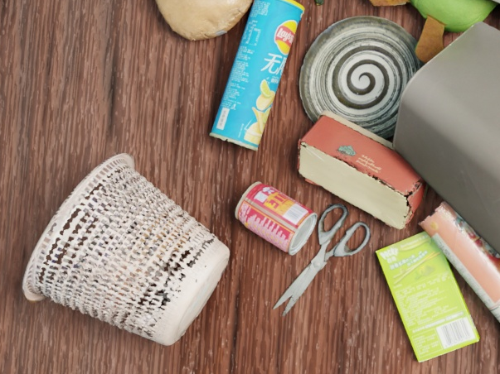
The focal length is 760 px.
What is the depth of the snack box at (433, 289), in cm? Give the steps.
Edges: (405, 238), (449, 352)
True span ≈ 15.9 cm
Span in pixels = sqrt((449 - 405)^2 + (352 - 238)^2) = 122 px
Distance from the camera = focal length * true span / span in pixels = 760 * 15.9 / 122 = 99.0 cm
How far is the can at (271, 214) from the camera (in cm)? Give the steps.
Edges: (241, 196), (308, 238)
True span ≈ 10.8 cm
Span in pixels = sqrt((308 - 241)^2 + (238 - 196)^2) = 79 px
Distance from the camera = focal length * true span / span in pixels = 760 * 10.8 / 79 = 103.9 cm
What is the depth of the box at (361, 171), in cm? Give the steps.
Edges: (302, 137), (421, 201)
True span ≈ 17.6 cm
Span in pixels = sqrt((421 - 302)^2 + (201 - 137)^2) = 135 px
Distance from the camera = focal length * true span / span in pixels = 760 * 17.6 / 135 = 99.1 cm
